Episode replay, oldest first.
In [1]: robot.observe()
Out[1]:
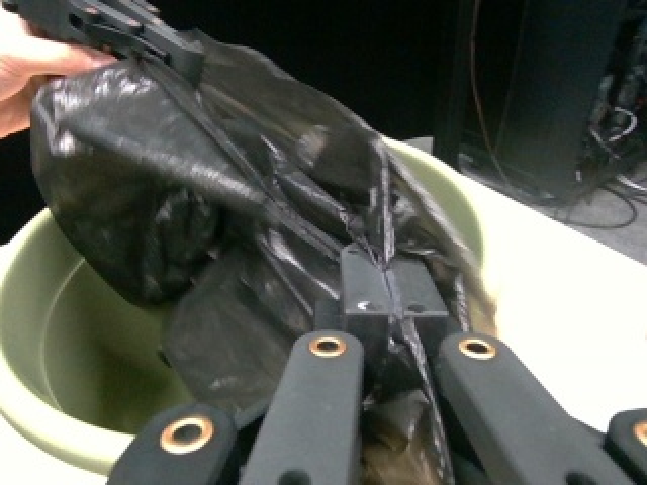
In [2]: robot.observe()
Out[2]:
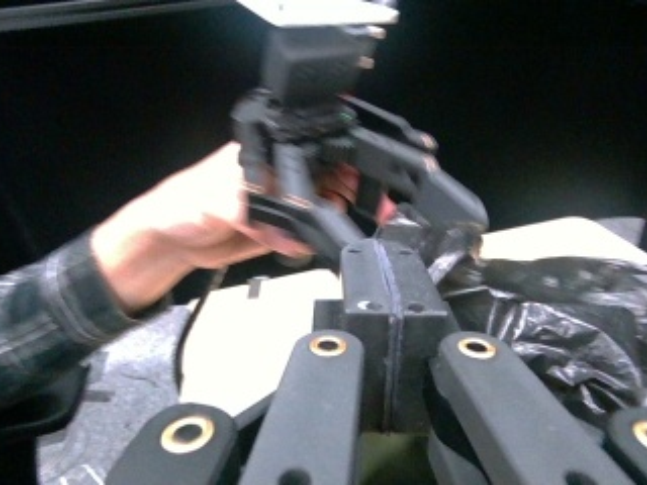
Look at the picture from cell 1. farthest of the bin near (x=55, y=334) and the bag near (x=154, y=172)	the bin
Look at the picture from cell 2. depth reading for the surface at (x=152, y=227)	32.6 cm
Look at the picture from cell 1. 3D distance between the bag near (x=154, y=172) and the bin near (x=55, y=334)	10.0 cm
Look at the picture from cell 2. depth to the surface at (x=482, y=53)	116.5 cm
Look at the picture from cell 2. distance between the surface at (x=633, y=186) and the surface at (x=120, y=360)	182.0 cm
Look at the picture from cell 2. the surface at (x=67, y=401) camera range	44.0 cm
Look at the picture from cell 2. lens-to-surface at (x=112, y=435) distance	121.7 cm
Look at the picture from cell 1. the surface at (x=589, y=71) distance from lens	137.5 cm
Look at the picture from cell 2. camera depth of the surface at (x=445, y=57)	115.6 cm
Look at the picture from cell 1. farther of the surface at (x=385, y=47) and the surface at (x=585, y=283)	the surface at (x=385, y=47)
